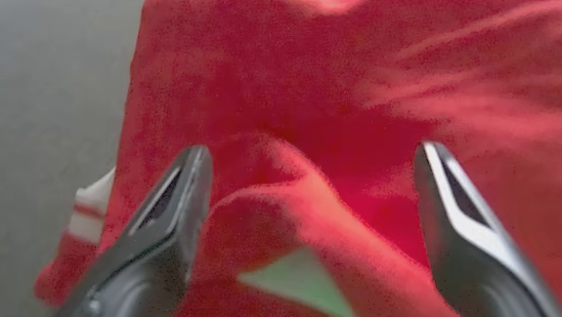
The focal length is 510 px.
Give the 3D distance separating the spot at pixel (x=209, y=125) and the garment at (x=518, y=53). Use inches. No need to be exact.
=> 4 in
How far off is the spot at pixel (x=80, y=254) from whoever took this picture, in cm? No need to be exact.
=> 21 cm
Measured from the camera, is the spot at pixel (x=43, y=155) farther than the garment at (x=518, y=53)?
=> Yes
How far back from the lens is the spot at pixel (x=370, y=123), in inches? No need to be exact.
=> 6 in
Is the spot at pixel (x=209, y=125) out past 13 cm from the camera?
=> Yes
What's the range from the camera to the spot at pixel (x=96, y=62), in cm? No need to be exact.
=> 28 cm
